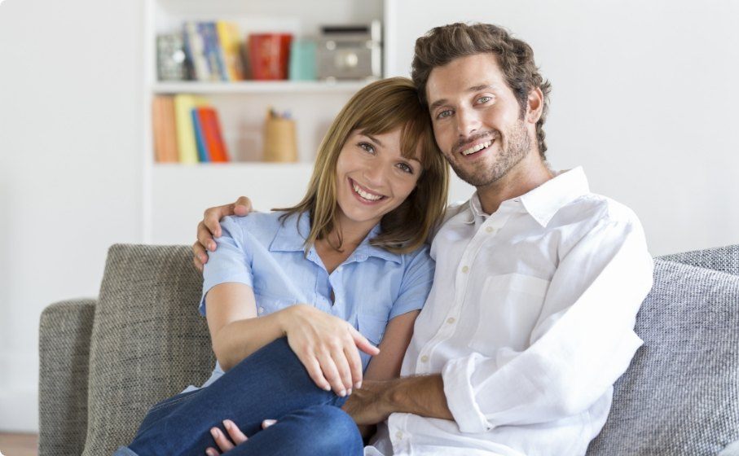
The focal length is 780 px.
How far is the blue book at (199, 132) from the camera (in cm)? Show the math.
Opposite edges: (195, 107), (204, 162)
Physical size: about 24.6 cm
Size in pixels = sqrt((204 - 195)^2 + (162 - 107)^2) = 56 px
Depth = focal length * physical size / size in pixels = 780 * 24.6 / 56 = 342.6 cm
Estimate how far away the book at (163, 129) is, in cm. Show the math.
Opposite edges: (162, 94), (166, 163)
Physical size: about 30.0 cm
Size in pixels = sqrt((166 - 162)^2 + (163 - 94)^2) = 69 px
Depth = focal length * physical size / size in pixels = 780 * 30.0 / 69 = 339.1 cm
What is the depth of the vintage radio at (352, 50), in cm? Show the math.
Opposite edges: (316, 50), (381, 50)
Physical size: about 27.6 cm
Size in pixels = 381 - 316 = 65 px
Depth = focal length * physical size / size in pixels = 780 * 27.6 / 65 = 331.2 cm
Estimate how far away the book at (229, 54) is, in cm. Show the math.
Opposite edges: (226, 21), (234, 81)
Physical size: about 27.1 cm
Size in pixels = sqrt((234 - 226)^2 + (81 - 21)^2) = 61 px
Depth = focal length * physical size / size in pixels = 780 * 27.1 / 61 = 346.5 cm
